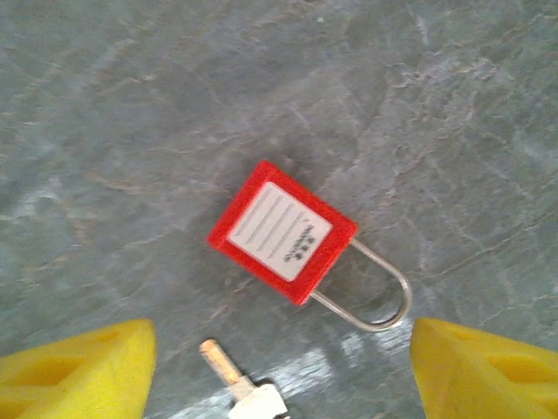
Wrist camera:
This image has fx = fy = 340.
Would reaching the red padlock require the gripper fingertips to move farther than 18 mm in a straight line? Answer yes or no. Yes.
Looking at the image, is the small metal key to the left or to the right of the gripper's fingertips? left
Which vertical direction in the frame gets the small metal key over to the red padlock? up
